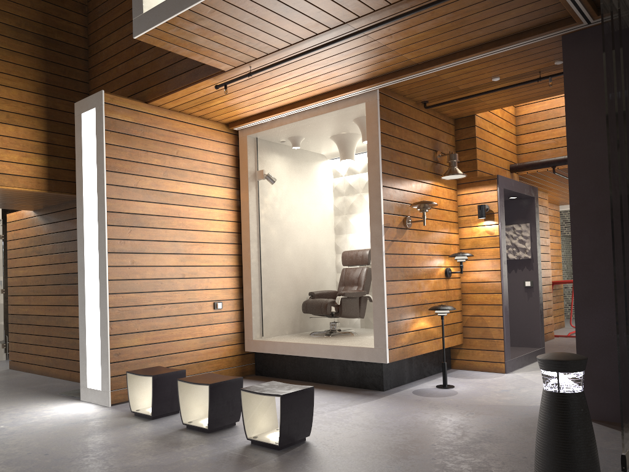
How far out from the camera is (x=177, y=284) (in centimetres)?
590

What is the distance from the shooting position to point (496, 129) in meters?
7.03

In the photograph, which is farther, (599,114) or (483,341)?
(483,341)

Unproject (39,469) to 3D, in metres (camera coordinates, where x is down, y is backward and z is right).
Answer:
(1.33, -3.50, -1.77)

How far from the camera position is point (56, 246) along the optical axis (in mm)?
6998

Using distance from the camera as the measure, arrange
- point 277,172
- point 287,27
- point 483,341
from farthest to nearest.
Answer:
point 277,172
point 483,341
point 287,27

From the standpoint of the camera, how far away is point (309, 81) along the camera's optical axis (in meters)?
5.22

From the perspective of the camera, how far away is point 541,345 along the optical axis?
7267mm

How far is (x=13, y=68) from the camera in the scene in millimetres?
5828

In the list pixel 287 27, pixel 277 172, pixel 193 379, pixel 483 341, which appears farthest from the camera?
pixel 277 172

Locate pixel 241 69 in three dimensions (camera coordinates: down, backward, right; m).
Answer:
(-1.74, -4.88, -0.65)

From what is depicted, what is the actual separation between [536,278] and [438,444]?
4281mm

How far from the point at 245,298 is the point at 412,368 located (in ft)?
6.98

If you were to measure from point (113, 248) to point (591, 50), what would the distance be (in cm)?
455

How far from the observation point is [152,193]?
5.71 meters

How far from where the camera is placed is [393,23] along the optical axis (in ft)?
13.4

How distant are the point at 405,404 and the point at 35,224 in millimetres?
5529

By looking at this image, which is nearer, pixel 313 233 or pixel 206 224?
pixel 206 224

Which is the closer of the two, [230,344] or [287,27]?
[287,27]

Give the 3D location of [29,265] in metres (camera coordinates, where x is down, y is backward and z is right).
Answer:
(0.04, -7.50, -3.92)

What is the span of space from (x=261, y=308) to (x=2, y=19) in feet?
13.7

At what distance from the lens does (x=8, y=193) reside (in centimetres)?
605

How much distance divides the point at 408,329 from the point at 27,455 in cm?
356
